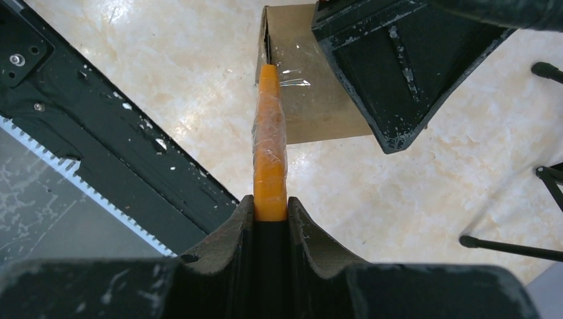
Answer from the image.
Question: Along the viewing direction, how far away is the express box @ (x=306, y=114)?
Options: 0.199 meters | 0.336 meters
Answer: 0.199 meters

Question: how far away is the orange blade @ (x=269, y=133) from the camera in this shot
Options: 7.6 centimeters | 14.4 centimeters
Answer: 14.4 centimeters

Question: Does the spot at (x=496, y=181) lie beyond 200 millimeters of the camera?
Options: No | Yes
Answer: Yes

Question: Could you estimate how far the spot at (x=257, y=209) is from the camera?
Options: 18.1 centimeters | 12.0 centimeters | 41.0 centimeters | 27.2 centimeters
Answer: 12.0 centimeters

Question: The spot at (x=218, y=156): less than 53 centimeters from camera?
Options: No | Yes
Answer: Yes

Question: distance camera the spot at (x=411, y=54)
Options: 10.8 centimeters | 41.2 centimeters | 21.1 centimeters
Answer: 10.8 centimeters

